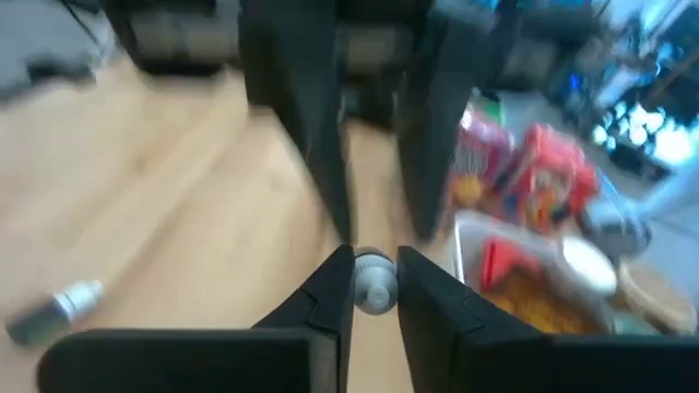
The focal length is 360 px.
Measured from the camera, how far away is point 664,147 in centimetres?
374.7

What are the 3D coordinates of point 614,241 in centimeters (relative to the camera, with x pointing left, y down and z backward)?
(-30.1, 4.8, -39.4)

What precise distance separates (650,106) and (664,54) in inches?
20.09

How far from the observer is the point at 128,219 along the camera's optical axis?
293 millimetres

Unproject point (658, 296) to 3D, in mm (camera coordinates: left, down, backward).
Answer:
(-233, 73, -262)

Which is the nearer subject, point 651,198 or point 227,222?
point 227,222

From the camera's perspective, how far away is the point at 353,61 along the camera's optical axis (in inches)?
5.72

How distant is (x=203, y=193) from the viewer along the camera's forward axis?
34.3cm

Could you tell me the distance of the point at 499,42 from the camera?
0.435ft

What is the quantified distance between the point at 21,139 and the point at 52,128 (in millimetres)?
28

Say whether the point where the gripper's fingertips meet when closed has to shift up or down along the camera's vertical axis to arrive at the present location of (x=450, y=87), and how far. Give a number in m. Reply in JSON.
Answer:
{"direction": "up", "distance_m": 0.059}

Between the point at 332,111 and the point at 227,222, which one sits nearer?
the point at 332,111

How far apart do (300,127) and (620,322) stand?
25.0 centimetres

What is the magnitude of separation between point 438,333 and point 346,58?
11.4 cm

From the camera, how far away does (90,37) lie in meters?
0.484

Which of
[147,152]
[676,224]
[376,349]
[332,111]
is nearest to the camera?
[332,111]

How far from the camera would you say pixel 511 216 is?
1.357ft

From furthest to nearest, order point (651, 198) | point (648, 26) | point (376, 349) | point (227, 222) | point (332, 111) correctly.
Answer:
point (648, 26) > point (651, 198) > point (227, 222) > point (376, 349) > point (332, 111)

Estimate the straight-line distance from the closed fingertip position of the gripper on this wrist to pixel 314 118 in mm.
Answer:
51

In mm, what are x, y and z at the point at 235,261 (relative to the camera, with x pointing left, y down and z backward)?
(94, 53, -300)

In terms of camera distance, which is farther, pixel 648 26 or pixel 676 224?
pixel 648 26

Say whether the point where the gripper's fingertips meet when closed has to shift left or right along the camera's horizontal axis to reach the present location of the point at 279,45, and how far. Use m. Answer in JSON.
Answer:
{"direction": "left", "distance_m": 0.032}

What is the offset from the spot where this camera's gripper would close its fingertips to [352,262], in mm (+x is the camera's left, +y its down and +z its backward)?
(9, -2, 17)

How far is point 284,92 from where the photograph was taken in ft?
0.411

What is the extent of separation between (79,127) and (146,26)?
30.8cm

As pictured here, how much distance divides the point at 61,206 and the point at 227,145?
173mm

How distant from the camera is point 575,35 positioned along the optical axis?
5.50 inches
